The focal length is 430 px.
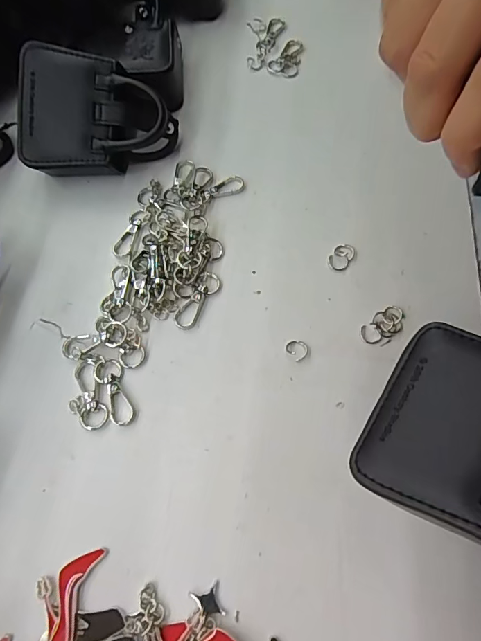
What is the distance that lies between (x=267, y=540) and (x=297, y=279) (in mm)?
148

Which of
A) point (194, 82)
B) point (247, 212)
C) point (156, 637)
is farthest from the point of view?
point (194, 82)

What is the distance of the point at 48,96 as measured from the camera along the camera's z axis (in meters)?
0.27

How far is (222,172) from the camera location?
0.30 metres

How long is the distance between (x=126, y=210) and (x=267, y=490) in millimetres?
202

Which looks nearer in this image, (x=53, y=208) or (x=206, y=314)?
(x=206, y=314)

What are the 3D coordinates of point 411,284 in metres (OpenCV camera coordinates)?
(0.104, -0.022, 0.259)

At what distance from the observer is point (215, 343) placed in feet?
0.82

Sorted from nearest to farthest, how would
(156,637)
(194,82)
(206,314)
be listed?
(156,637) → (206,314) → (194,82)

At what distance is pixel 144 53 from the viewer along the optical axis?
0.30 metres

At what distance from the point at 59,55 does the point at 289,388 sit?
253 millimetres

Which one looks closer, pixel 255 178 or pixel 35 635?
pixel 35 635

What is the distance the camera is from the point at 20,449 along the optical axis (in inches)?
9.17

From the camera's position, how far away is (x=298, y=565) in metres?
0.20

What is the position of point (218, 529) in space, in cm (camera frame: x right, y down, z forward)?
(-1.1, 10.5, 21.4)

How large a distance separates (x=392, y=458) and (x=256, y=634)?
0.350 feet

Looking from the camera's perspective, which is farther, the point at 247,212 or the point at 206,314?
the point at 247,212

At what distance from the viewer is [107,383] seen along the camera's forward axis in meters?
0.24

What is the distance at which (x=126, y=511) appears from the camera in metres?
0.22

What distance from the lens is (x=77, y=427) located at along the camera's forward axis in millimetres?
236

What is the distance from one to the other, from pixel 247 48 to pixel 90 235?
0.21m

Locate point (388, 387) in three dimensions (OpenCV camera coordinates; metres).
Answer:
(0.063, 0.029, 0.183)

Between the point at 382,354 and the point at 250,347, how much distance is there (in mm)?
76
